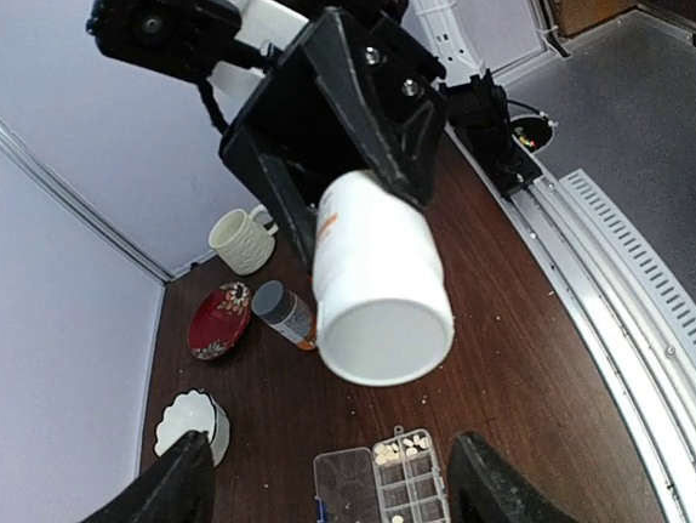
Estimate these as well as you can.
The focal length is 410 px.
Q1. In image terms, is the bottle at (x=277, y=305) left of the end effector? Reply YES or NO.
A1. YES

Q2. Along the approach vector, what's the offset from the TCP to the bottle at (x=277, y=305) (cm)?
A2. 35.6 centimeters

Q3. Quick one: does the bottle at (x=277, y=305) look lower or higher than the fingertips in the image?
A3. higher

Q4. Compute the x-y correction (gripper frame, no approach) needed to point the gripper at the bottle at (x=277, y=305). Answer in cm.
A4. left by 6.7 centimeters; down by 18.5 centimeters

